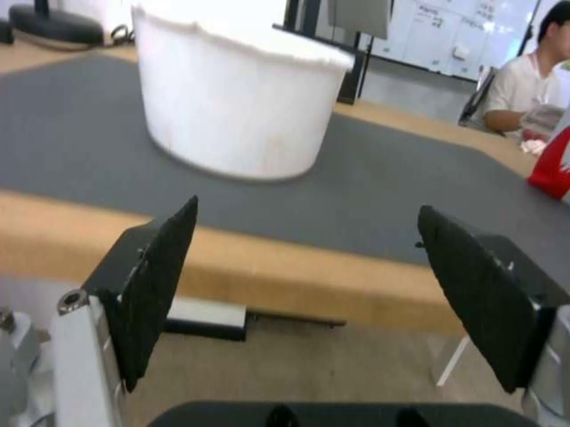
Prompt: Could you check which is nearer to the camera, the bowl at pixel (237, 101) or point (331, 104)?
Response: the bowl at pixel (237, 101)

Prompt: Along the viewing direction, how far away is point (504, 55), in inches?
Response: around 107.4 inches

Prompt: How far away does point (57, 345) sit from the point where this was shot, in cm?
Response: around 6.6 centimetres

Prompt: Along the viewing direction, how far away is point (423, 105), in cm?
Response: around 299.9 centimetres

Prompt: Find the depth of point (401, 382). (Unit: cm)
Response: around 114.2 centimetres

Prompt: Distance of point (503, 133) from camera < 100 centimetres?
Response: no

